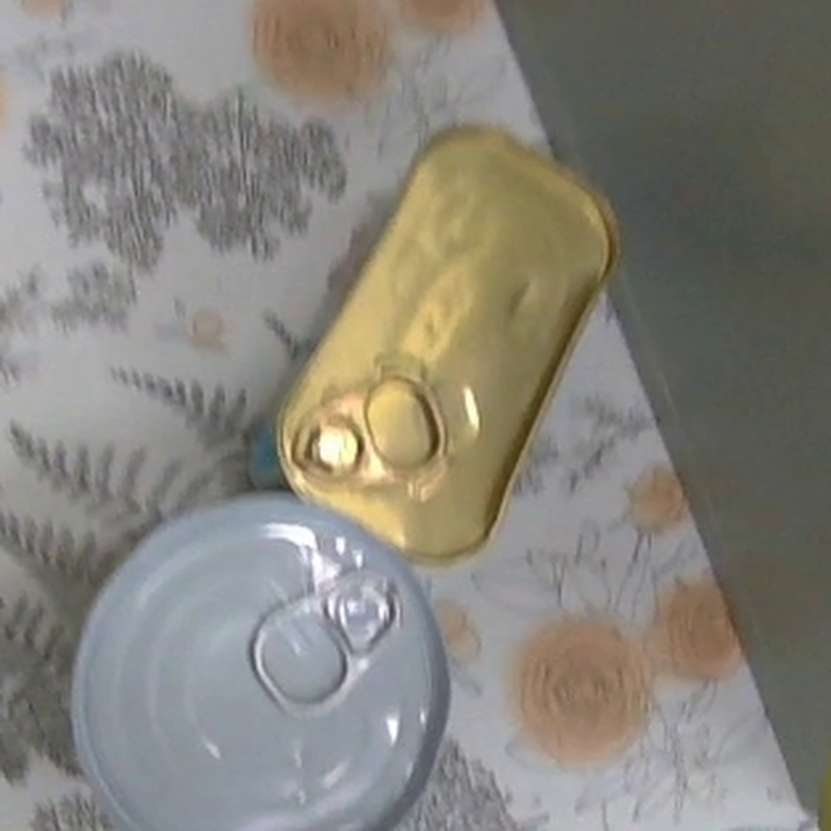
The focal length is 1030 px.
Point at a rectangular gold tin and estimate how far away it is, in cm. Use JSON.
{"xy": [411, 416], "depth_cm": 22.9}
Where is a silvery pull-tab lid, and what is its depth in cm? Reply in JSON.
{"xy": [263, 662], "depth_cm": 20.0}
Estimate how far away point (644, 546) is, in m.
0.290
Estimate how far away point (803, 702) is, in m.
0.273
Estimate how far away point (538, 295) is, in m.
0.241
